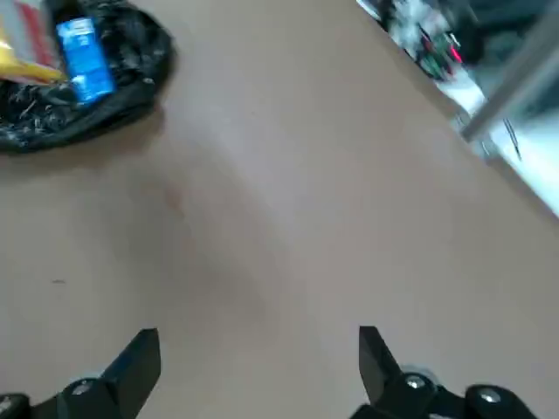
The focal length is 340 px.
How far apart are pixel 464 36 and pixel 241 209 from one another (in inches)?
19.60

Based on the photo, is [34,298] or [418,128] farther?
[418,128]

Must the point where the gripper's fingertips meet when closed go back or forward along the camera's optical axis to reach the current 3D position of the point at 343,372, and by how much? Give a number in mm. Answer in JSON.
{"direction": "forward", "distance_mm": 283}

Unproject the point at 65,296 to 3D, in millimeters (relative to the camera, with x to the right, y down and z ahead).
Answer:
(-309, 123, 482)

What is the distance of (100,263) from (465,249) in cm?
53.5

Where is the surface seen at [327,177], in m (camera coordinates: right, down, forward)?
(0.073, -0.052, 0.532)

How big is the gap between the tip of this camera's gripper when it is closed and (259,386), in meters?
0.329

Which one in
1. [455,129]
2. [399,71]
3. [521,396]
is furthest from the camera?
[399,71]

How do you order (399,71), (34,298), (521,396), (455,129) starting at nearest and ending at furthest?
1. (521,396)
2. (34,298)
3. (455,129)
4. (399,71)

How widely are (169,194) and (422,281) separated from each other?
39.9cm

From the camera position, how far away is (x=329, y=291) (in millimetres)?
473

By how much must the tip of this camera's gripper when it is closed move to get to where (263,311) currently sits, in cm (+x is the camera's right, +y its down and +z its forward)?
(-1.5, 8.4, 31.1)

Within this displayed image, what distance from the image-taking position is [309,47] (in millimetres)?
622

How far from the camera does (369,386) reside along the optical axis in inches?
4.77

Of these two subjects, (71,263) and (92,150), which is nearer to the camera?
(71,263)

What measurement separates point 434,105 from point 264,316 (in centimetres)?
44.4

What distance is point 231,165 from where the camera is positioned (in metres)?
0.545

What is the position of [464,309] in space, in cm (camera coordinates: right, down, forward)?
(25.1, 13.5, 45.9)

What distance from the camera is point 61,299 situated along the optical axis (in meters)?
0.481

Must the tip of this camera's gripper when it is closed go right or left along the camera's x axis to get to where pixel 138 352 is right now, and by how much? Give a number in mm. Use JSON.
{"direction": "left", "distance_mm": 42}

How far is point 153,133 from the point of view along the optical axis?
570mm

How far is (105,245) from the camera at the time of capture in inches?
19.92

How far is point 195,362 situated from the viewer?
17.60 inches

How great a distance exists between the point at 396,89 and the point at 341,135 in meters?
0.136

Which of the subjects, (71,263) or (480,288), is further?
(71,263)

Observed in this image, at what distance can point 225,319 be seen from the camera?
464 millimetres

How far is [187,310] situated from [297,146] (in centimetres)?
30.2
